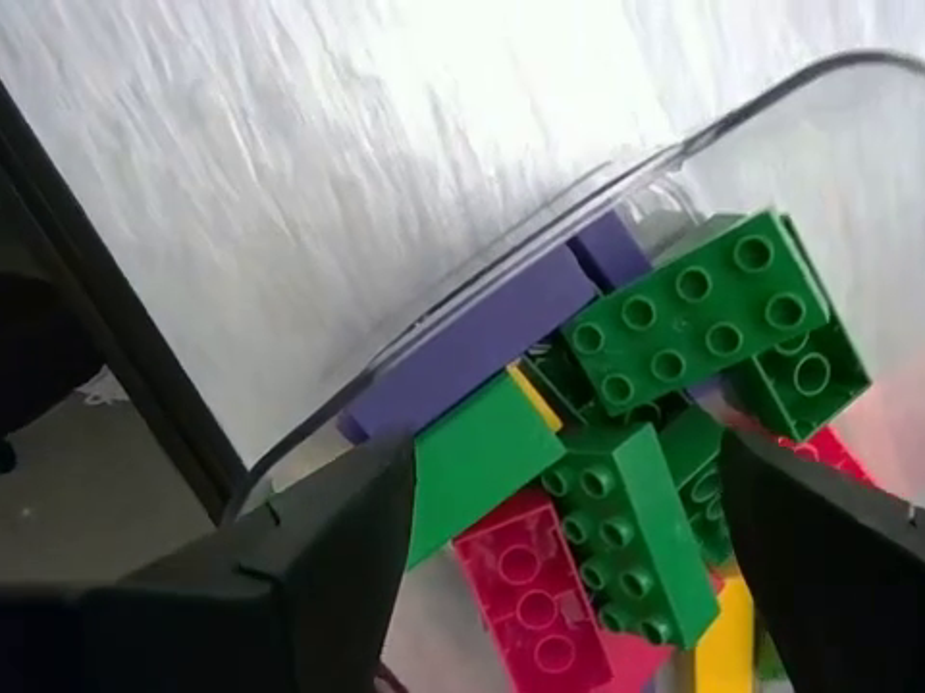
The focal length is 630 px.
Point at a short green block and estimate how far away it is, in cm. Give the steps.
Pixel: (484, 451)
Opposite edges: (428, 429), (488, 511)
Size in pixels = sqrt((488 - 428)^2 + (511 - 429)^2) = 102 px
True size ≈ 2.9 cm
Distance from the camera = focal length * true size / size in pixels = 630 * 2.9 / 102 = 17.9 cm
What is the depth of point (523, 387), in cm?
18.0
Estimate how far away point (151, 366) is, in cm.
20.6
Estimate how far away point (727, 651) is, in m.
0.253
